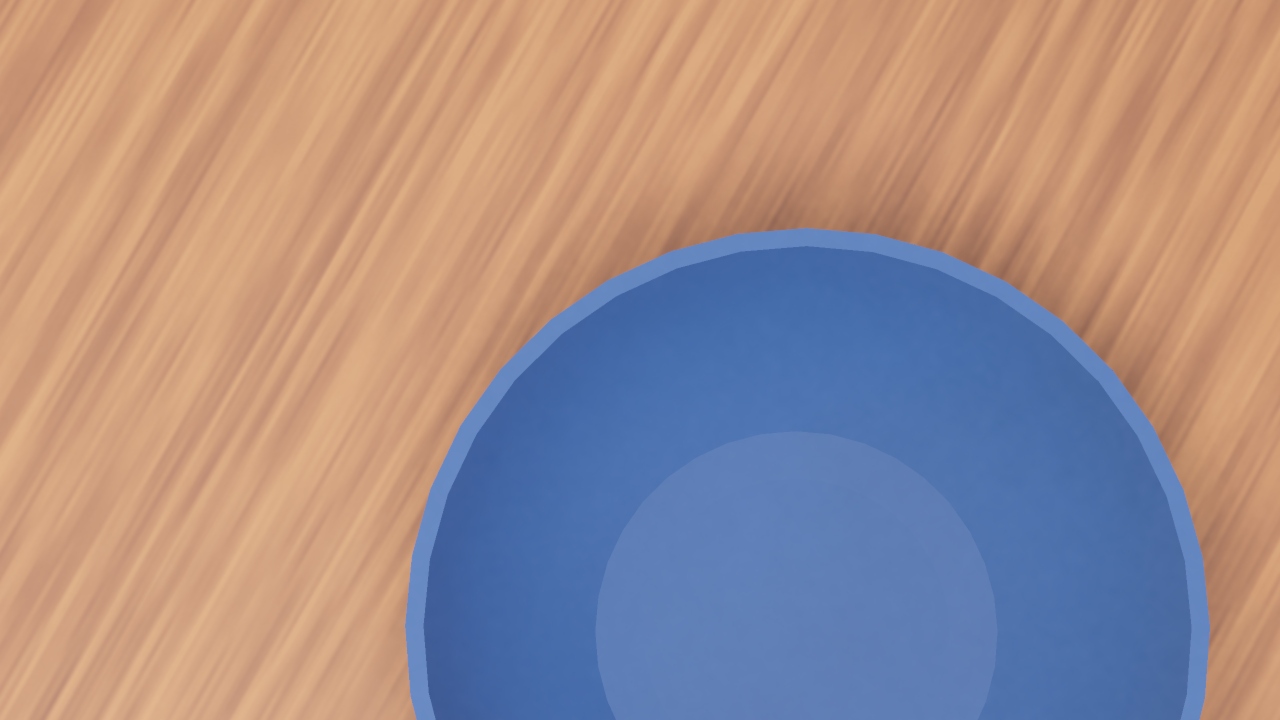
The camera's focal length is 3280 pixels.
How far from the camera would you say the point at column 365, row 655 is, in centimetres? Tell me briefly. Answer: Estimated at 57.4 centimetres.
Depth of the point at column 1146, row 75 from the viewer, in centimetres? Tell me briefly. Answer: 58.5 centimetres, roughly.
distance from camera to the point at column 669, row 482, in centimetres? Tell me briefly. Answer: 57.3 centimetres from the camera.
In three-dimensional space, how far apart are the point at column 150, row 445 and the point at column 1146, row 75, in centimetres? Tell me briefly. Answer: approx 18.9 centimetres
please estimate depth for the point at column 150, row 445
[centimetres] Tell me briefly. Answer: Depth: 57.8 centimetres.
